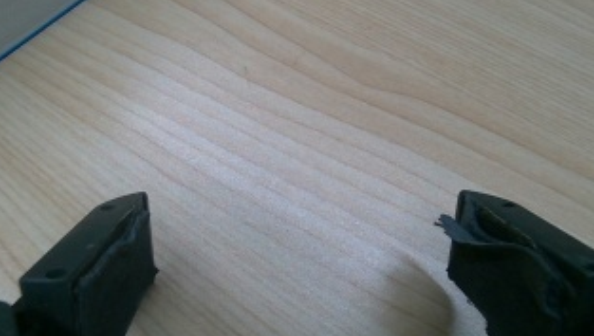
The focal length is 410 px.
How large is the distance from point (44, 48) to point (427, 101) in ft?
0.433

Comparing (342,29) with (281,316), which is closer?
(281,316)

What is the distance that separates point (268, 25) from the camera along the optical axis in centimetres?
15.6

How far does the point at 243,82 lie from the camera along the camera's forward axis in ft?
0.455

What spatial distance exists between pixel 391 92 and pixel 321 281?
0.072m

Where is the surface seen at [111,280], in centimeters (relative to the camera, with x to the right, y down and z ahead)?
(-3.1, 1.9, 6.6)

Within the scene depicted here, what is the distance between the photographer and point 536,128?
0.470 feet

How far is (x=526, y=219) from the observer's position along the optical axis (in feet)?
0.259

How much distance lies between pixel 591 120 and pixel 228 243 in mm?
130

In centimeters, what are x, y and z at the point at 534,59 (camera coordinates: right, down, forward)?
(8.8, -4.0, 16.2)

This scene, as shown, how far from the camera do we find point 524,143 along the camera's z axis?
139 millimetres

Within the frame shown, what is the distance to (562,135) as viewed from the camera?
5.63 inches

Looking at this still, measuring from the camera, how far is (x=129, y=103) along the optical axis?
0.420 ft

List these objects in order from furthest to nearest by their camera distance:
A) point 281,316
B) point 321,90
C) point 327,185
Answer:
1. point 321,90
2. point 327,185
3. point 281,316

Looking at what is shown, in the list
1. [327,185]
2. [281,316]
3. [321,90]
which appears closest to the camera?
[281,316]

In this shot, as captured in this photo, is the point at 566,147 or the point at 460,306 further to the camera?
the point at 566,147

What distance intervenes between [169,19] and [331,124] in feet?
0.239

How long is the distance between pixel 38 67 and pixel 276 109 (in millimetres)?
80

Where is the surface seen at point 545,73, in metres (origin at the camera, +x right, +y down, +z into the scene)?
(0.090, -0.035, 0.159)

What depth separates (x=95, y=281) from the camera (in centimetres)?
6.1

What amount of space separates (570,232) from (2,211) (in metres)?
0.157

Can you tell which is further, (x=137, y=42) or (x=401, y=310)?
(x=137, y=42)

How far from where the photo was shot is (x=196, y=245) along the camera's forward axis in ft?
0.346
